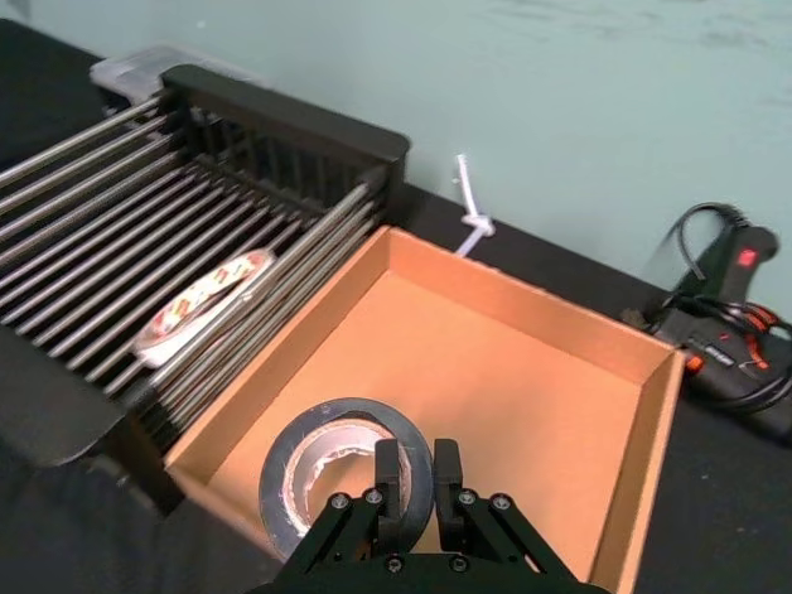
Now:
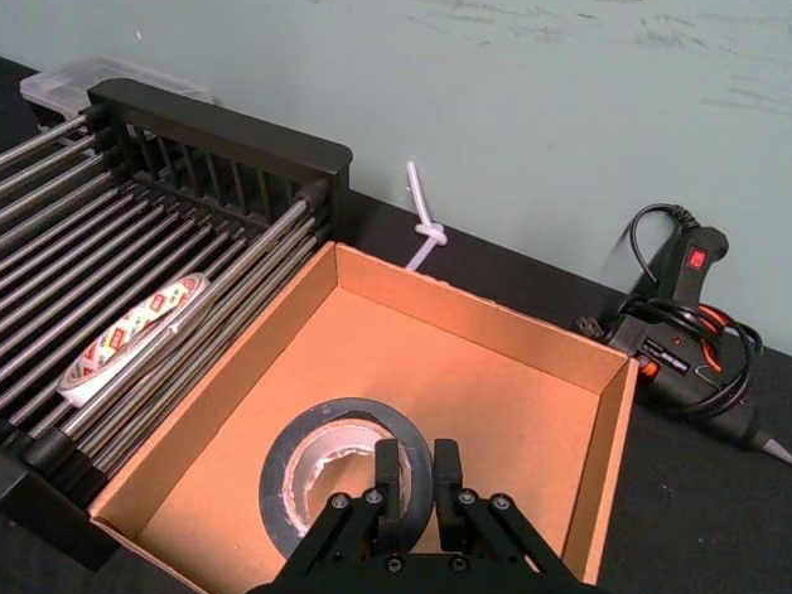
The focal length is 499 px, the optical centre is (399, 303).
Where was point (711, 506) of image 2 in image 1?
[751, 499]
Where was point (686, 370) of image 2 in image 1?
[731, 365]
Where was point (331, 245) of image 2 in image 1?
[385, 229]
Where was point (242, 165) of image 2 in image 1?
[302, 151]
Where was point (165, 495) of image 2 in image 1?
[227, 454]
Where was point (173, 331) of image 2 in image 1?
[245, 299]
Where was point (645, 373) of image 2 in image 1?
[689, 366]
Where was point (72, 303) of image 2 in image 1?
[139, 274]
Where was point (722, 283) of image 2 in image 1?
[769, 284]
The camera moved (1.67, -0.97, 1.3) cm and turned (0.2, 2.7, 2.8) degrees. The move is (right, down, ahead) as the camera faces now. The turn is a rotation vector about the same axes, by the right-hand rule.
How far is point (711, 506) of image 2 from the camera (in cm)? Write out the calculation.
In image 1: (751, 499)
Lens distortion: small
Corrected for the turn = (751, 499) rotated by (-0.2, -2.7, -2.8) degrees = (726, 478)
Shift in y = 478 − 506 = -28 px
Pixels from centre = 478 − 303 = 175 px
Depth = (focal length × move down − pixels from centre × move ahead) / shift = (499 × (-0.97) − 175 × 1.3) / (-28) = (-484.03 − 227.5) / (-28) = -711.53 / (-28) = 25.4 cm
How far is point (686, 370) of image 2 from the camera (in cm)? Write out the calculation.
In image 1: (731, 365)
Lens distortion: small
Corrected for the turn = (731, 365) rotated by (-0.2, -2.7, -2.8) degrees = (701, 350)
Shift in y = 350 − 370 = -20 px
Pixels from centre = 350 − 303 = 47 px
Depth = (focal length × move down − pixels from centre × move ahead) / shift = (499 × (-0.97) − 47 × 1.3) / (-20) = (-484.03 − 61.1) / (-20) = -545.13 / (-20) = 27.3 cm
